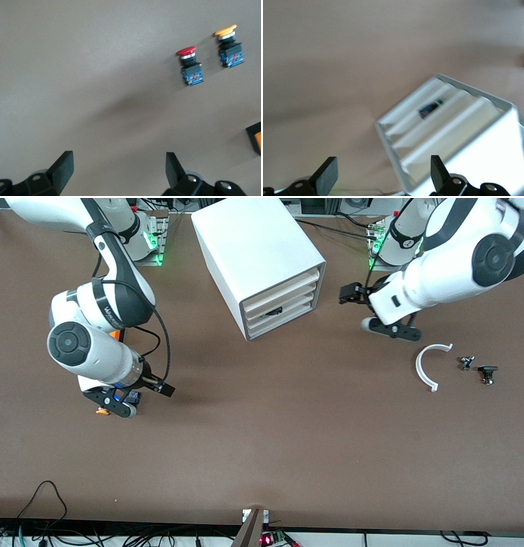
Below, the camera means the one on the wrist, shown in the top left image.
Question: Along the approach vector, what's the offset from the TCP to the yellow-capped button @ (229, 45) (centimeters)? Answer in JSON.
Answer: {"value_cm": 17.6}

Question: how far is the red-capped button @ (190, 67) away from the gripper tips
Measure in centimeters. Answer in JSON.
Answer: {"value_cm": 24.6}

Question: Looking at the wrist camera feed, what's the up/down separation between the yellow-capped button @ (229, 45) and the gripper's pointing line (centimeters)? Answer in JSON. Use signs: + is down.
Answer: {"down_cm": -15.1}

